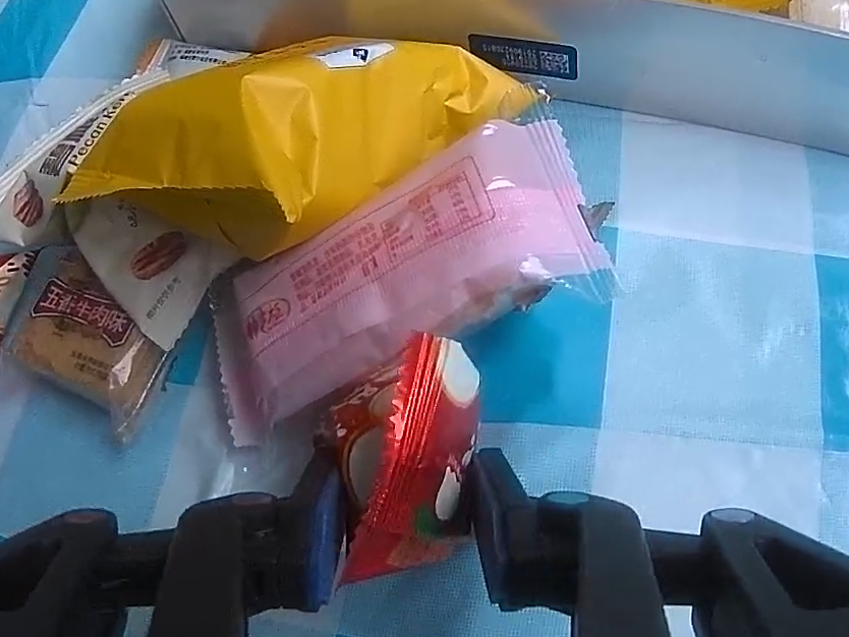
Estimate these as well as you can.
If the pink pack seen at (466, 239) is going to bump into the yellow pack seen at (258, 152) by moving sideways, it has to move which way in the picture, right or left?
Answer: Left
To stop the pink pack seen at (466, 239) from being pushed sideways into the yellow pack seen at (258, 152), which side of the pink pack seen at (466, 239) should a stopper go on, right or left, as the camera sees it?
Answer: Left
